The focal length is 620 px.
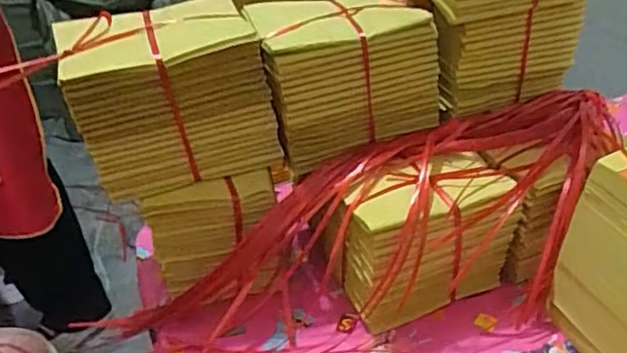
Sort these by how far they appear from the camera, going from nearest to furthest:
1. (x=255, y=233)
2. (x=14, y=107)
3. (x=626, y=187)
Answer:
1. (x=626, y=187)
2. (x=255, y=233)
3. (x=14, y=107)

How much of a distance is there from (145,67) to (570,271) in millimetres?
416

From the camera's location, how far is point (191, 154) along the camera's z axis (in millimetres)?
602

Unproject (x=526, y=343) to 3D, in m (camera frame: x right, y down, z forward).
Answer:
(0.207, 0.163, 0.578)

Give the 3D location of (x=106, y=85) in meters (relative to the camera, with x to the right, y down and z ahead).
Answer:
(-0.170, -0.075, 0.560)

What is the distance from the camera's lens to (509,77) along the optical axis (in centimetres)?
64.3

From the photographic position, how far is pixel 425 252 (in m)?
0.57

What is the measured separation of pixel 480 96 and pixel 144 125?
0.33 metres

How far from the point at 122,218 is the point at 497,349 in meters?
1.78

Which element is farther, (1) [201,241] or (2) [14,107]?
(2) [14,107]

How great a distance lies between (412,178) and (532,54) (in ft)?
0.65

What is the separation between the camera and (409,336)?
60.1 cm

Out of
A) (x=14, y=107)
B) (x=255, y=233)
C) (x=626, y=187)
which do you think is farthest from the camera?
(x=14, y=107)

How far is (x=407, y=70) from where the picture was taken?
1.995 feet

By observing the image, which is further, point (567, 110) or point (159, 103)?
point (567, 110)

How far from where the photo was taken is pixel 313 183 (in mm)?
597

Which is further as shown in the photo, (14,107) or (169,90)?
(14,107)

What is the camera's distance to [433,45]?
0.60 meters

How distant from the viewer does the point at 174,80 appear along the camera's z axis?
57.9cm

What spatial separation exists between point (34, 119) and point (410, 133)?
1083mm

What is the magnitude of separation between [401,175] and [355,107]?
0.08m

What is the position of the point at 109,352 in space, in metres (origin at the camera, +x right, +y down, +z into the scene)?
(-0.490, 0.431, 1.586)

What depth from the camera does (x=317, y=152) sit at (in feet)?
2.04
